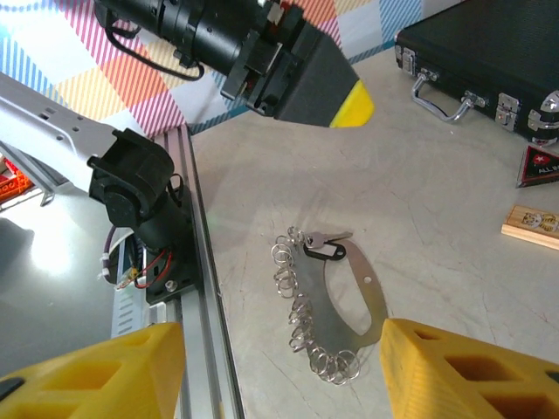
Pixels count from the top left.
### Sweeping your eyes across from the right edge, would the red-and-black triangular tag near [540, 165] be seen before or after the midpoint?
before

### Would pushing the red-and-black triangular tag near [540, 165] away from the coiled spring near [338, 368] send it rightward in this image?
yes

